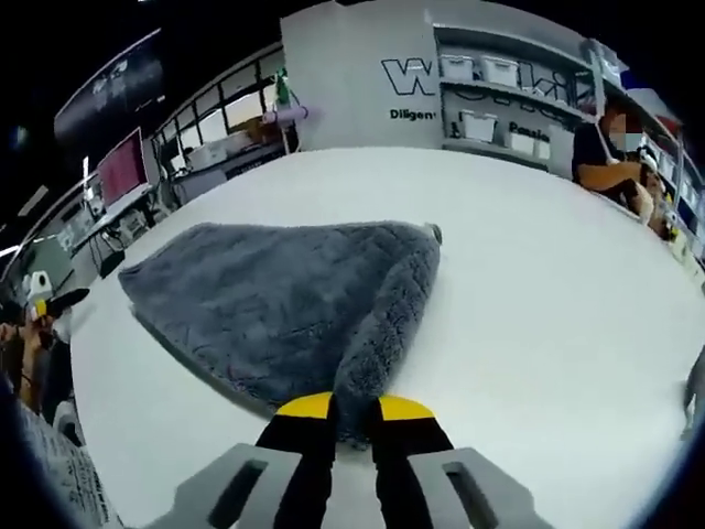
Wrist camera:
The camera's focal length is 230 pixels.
Tell me how far into the scene the spot at [236, 267] sits, measured from the camera. Give it in millimeters. No need to be exact. Leave out the unit.

208

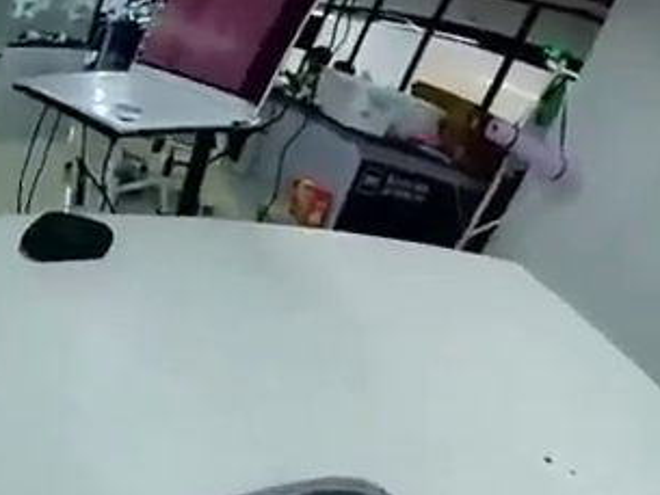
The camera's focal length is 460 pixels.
Tell me how far into the scene the spot at [291, 442] sits, measured from the camera. Give it in millimeters. No need to be exact. Leave out the unit.

313

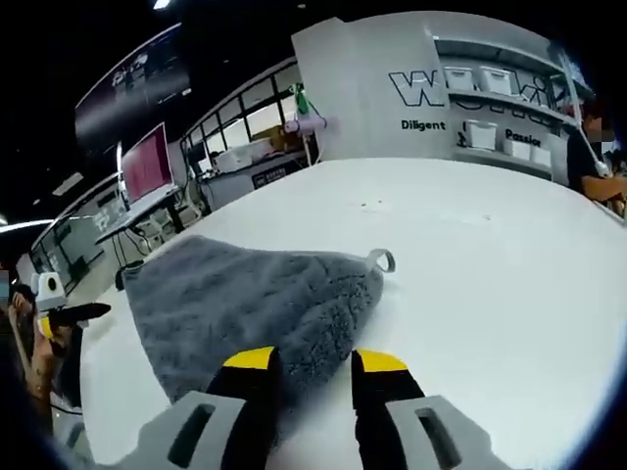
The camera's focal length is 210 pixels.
Tell me how far into the scene the spot at [444, 368] sits, measured from the camera. Give it in millimeters. No need to be exact. Leave out the unit.

110

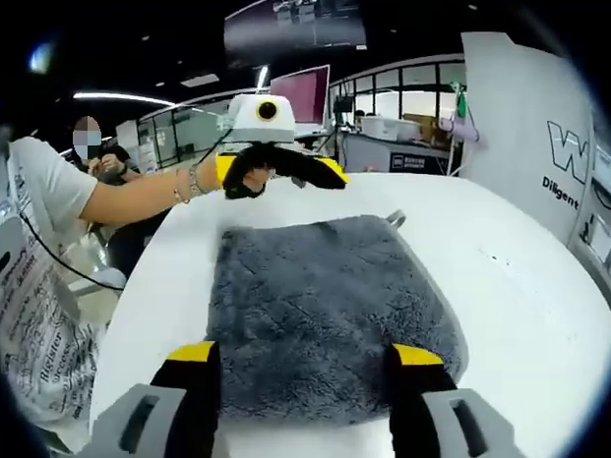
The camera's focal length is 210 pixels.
Tell me how far into the scene the spot at [160, 321] sits, measured from the camera. Give it in millimeters. No need to be exact. Leave out the unit.

175

